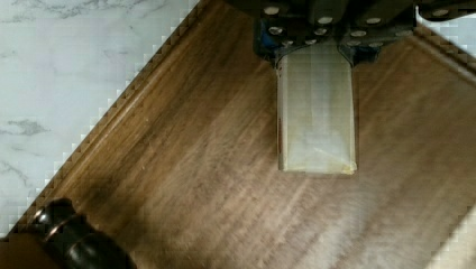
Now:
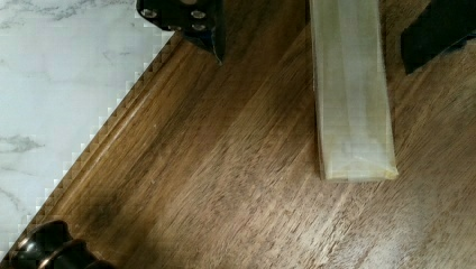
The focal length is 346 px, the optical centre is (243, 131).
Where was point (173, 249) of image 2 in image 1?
[158, 225]
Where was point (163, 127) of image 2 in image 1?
[154, 121]
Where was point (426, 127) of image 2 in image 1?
[373, 134]
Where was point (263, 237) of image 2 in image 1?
[233, 218]
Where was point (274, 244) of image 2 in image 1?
[242, 225]
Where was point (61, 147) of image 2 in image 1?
[65, 133]
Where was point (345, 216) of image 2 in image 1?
[301, 205]
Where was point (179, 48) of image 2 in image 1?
[171, 51]
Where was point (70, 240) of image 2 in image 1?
[73, 213]
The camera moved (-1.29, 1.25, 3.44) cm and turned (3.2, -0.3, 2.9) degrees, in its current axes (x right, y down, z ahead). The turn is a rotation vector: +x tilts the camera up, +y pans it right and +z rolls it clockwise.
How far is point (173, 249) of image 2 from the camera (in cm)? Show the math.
Same point in image 1: (158, 225)
Lens distortion: small
Corrected for the turn = (158, 225) rotated by (-3.2, 0.3, -2.9) degrees = (164, 250)
Disparity in x = 164 − 173 = -9 px, too small to triangulate
Depth by eye ≈ 19.8 cm
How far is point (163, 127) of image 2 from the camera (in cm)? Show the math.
Same point in image 1: (154, 121)
Lens distortion: small
Corrected for the turn = (154, 121) rotated by (-3.2, 0.3, -2.9) degrees = (156, 145)
Disparity in y = 145 − 127 = 18 px
Pixels from centre = 145 − 131 = 14 px
Depth = (focal length × move down − pixels from centre × move ahead) / disparity = (346 × 1.25 − 14 × 3.44) / 18 = (432.5 − 48.16) / 18 = 384.34 / 18 = 21.4 cm
